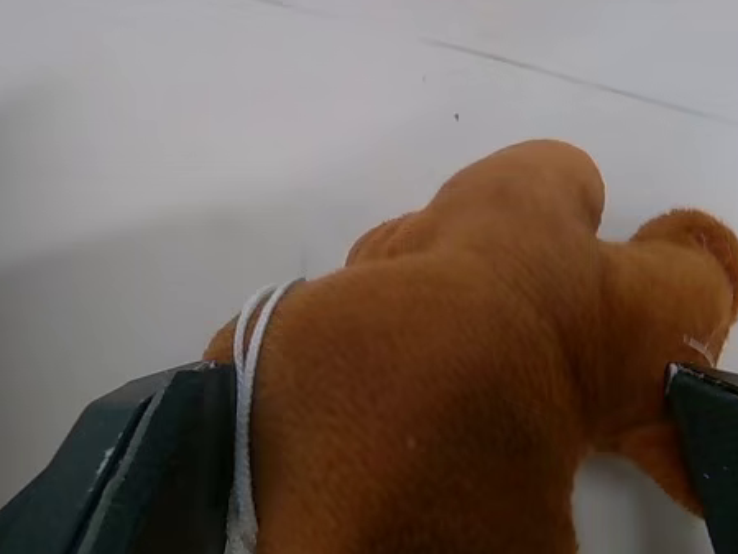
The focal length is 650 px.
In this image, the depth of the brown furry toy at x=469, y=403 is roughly 80 mm.
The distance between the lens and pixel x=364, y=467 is 76 mm.
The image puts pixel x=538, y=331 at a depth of 89 mm.
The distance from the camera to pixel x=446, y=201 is 117 mm.
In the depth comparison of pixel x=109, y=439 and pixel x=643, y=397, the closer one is pixel x=109, y=439.
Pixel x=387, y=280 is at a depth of 91 mm.
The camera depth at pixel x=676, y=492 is 92 mm.
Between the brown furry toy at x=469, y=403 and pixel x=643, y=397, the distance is 36 mm.
